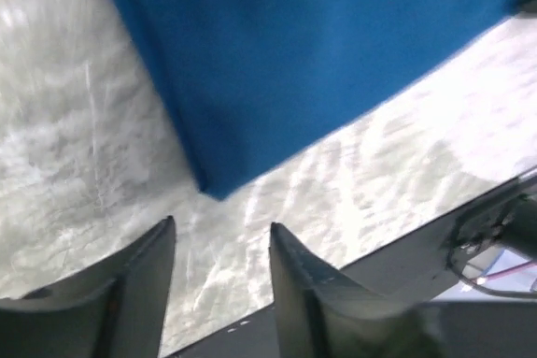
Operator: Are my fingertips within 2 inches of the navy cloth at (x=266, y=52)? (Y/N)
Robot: N
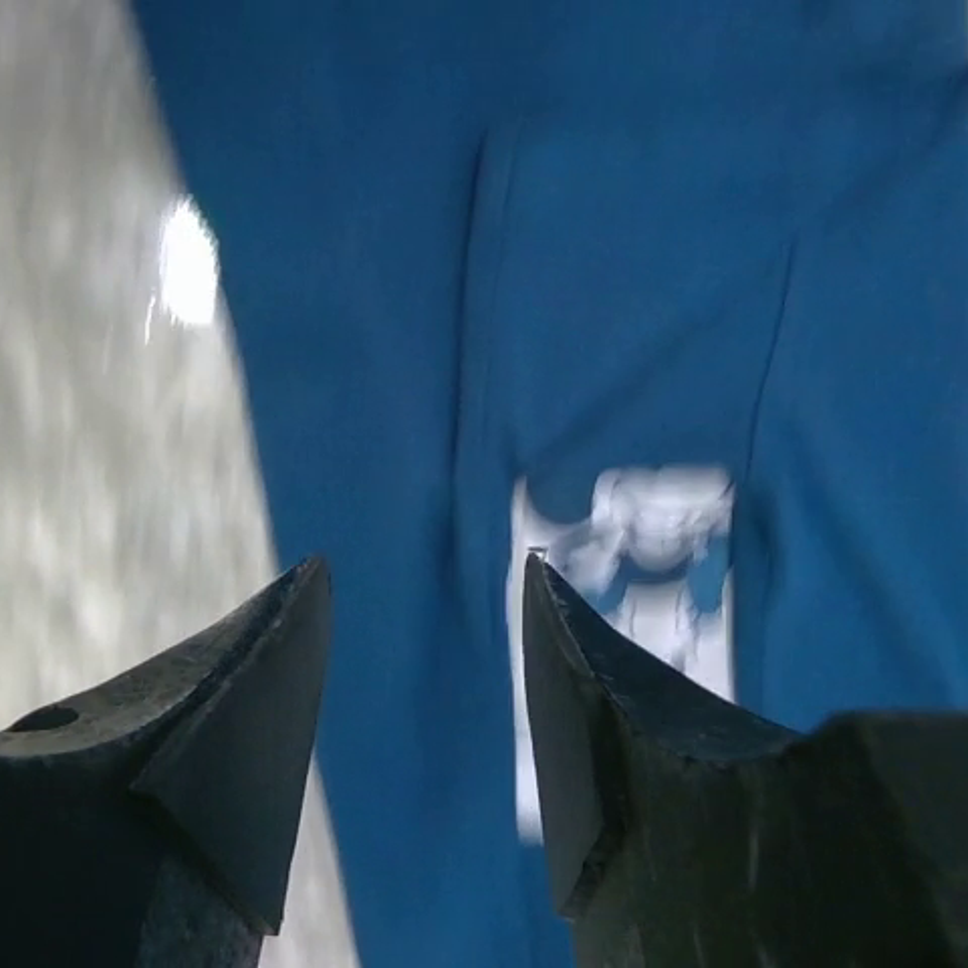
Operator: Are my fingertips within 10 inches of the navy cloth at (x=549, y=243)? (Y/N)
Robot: Y
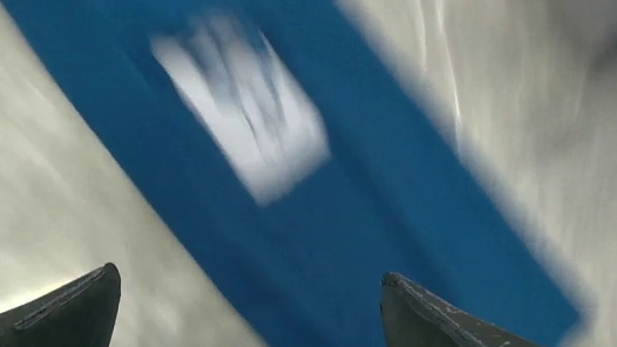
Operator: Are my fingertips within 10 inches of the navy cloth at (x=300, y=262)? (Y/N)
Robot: Y
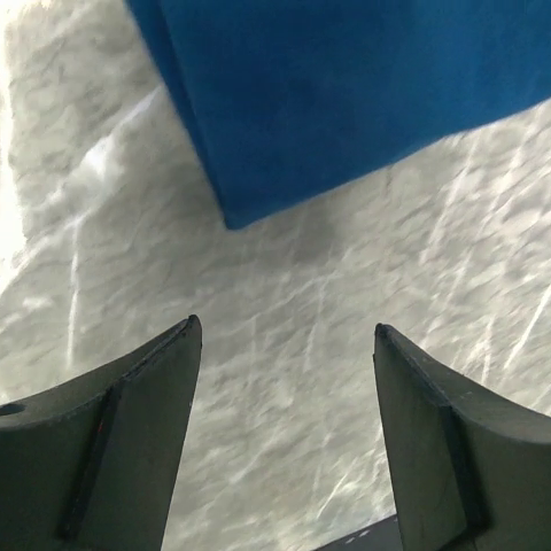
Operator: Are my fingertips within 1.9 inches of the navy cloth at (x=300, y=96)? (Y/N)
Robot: N
